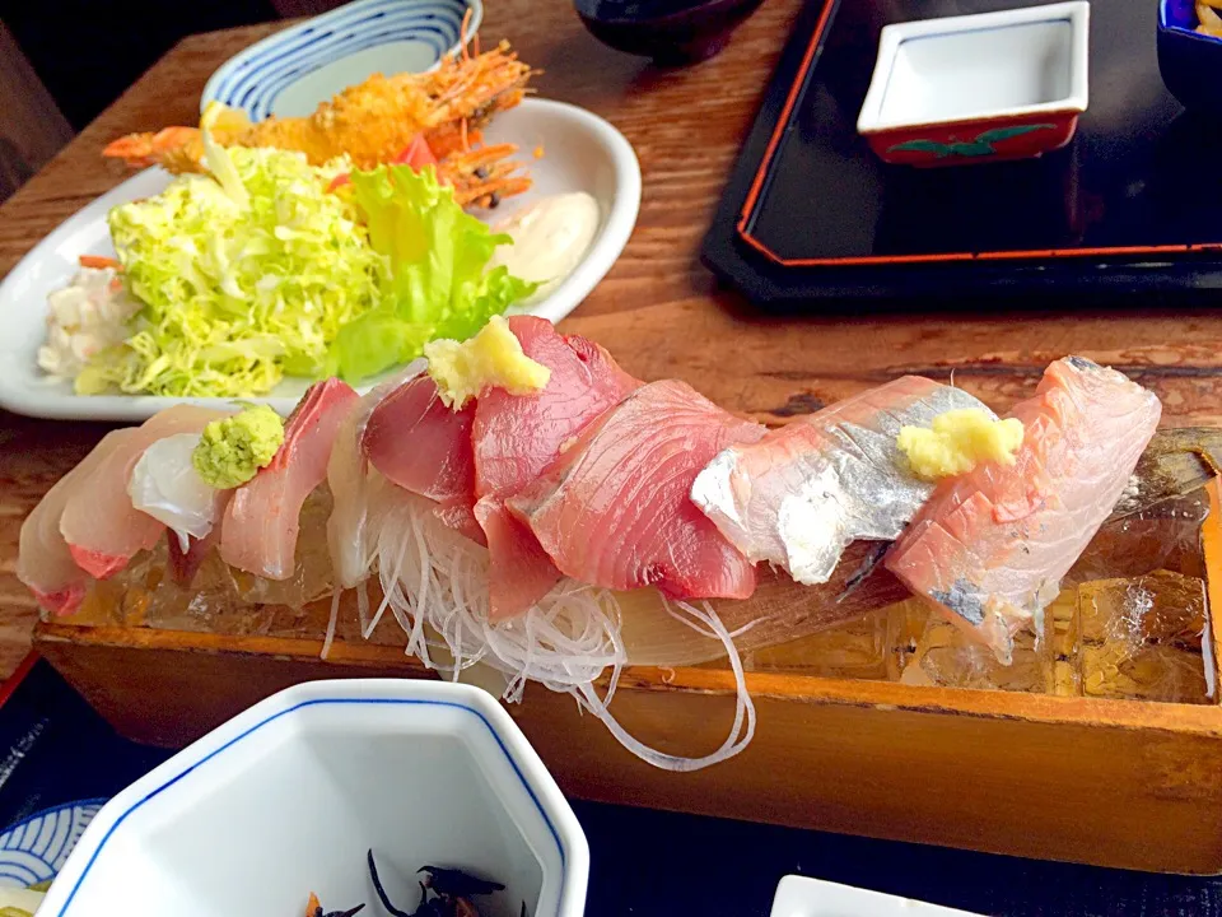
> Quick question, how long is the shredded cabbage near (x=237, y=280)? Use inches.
Probably 4.4 in.
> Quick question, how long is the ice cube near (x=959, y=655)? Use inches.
Probably 1.4 in.
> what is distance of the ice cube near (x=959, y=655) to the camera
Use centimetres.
Maybe 30.1 cm.
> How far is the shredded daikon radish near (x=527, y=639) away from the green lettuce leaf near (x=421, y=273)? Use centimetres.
It's about 18.9 cm.
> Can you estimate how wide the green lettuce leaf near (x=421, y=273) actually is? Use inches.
It measures about 2.6 in.
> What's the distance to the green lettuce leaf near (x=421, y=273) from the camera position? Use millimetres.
It's roughly 461 mm from the lens.
